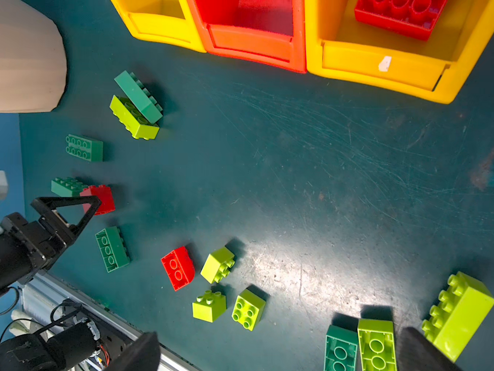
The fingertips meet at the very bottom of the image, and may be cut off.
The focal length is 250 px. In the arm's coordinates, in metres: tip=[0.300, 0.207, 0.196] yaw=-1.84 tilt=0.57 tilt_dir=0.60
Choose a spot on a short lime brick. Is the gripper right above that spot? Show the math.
Short lime brick: at (467, 302)
Spot straight below the gripper: (342, 235)
Offset right in the image: about 0.101 m
Offset up in the image: about -0.033 m
Image right, in the arm's axes = (cos(yaw), sin(yaw)) = (cos(-1.84), sin(-1.84)) = (-0.266, -0.964)
Image up, in the arm's axes = (-sin(yaw), cos(yaw)) = (0.964, -0.266)
Move = offset right * image right + offset up * image up = 0.101 * (-0.266, -0.964) + (-0.033) * (0.964, -0.266) = (-0.059, -0.089) m
New position = tip + move = (0.300, 0.207) + (-0.059, -0.089) = (0.241, 0.118) m
Length of the move = sqrt((-0.059)^2 + (-0.089)^2) = 0.107 m
Lined up (within 0.02 m)? 0.107 >= 0.02, so no
